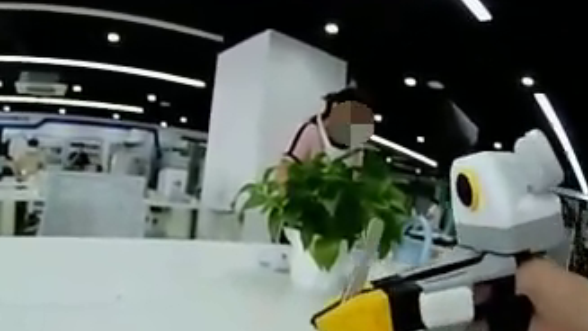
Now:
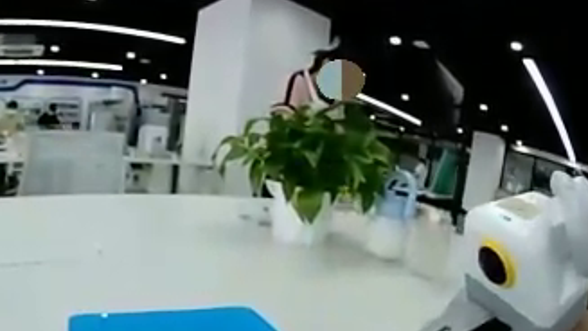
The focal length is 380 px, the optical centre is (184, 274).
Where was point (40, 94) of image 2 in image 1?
[61, 133]
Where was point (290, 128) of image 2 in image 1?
[308, 176]
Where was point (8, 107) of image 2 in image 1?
[29, 144]
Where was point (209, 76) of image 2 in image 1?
[228, 120]
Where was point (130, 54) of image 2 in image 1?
[151, 97]
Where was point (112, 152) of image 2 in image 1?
[132, 194]
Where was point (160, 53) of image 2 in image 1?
[181, 96]
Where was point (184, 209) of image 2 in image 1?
[203, 255]
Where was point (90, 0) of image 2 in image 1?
[112, 42]
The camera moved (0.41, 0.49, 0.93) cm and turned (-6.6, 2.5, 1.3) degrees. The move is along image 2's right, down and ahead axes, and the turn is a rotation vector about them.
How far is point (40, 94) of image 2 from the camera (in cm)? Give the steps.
Match in image 1: (61, 133)
Lens distortion: too large to triangulate
Estimated depth ≈ 452.6 cm
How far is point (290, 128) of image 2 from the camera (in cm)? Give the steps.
Match in image 1: (308, 176)
Lens distortion: too large to triangulate
Estimated depth ≈ 72.4 cm
